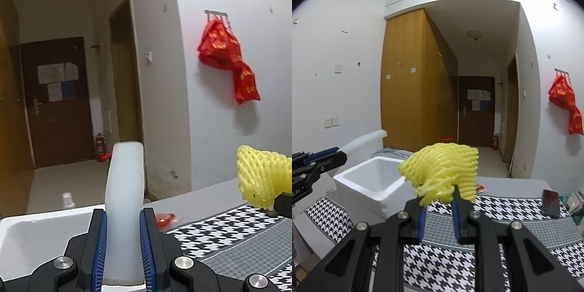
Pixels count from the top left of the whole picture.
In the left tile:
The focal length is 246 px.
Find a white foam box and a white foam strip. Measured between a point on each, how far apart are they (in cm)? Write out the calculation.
White foam box: pixel (25, 245), depth ≈ 31.1 cm
White foam strip: pixel (125, 194), depth ≈ 13.2 cm
Gap across the image ≈ 17.8 cm
Depth gap = 31.1 − 13.2 = 17.9 cm
Straight-line distance = √(gap across the image² + depth gap²) = √(17.8² + 17.9²) = 25.2 cm
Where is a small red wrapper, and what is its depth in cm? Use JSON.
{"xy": [166, 218], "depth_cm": 54.2}
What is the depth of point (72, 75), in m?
3.771
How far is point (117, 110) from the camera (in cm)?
300.5
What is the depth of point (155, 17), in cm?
165.6
